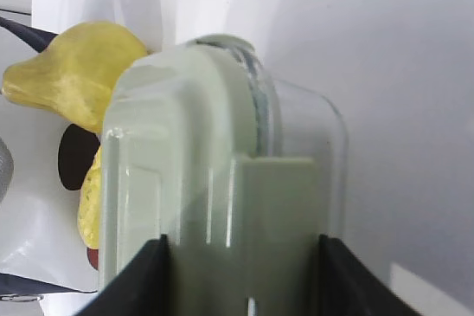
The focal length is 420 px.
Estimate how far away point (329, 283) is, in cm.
9.8
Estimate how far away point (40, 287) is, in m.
0.370
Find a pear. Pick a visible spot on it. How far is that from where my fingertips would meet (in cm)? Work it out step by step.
Where the fingertips would meet: at (241, 263), depth ≈ 12.1 cm
Pear: at (69, 80), depth ≈ 27.1 cm
Forward = object depth - fingertip depth = 27.1 - 12.1 = 15.0 cm
Right of the fingertips ≈ -11.1 cm
Down from the fingertips ≈ -8.5 cm
Total distance = sqrt(forward^2 + right^2 + down^2) = sqrt(15.0^2 + (-11.1)^2 + (-8.5)^2) = 20.5 cm
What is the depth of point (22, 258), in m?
0.342
